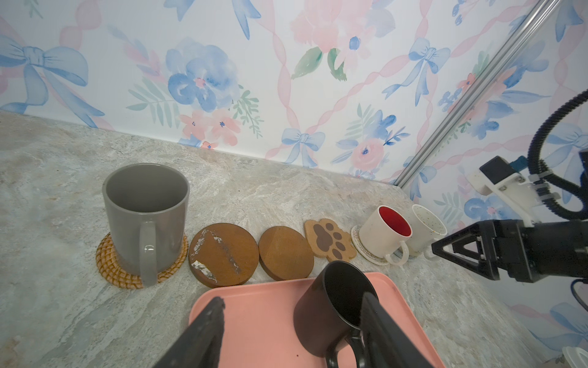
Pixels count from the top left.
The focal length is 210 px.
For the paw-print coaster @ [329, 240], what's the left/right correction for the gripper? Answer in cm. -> right by 9 cm
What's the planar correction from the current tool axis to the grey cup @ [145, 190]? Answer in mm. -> left by 181 mm and down by 33 mm
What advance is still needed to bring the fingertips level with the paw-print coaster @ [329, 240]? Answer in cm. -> 29 cm
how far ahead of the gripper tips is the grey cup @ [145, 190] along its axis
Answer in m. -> 0.18 m
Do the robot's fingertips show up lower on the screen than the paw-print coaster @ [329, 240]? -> yes
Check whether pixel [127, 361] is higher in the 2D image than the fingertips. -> no
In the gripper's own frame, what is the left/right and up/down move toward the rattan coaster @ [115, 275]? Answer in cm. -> left by 22 cm and down by 12 cm
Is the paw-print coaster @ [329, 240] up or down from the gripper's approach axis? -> down
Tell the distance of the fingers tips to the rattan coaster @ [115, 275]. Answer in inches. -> 11 in
